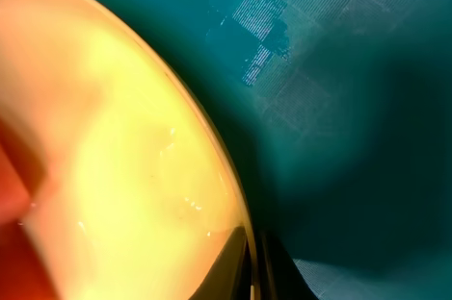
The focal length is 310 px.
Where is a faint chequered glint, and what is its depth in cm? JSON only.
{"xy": [261, 16], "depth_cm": 8.6}
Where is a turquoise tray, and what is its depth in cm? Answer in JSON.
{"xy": [401, 152], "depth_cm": 8.3}
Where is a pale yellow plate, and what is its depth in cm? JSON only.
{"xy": [93, 141], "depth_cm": 10.8}
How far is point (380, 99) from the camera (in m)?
0.082
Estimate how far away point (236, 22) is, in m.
0.089
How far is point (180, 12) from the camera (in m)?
0.093
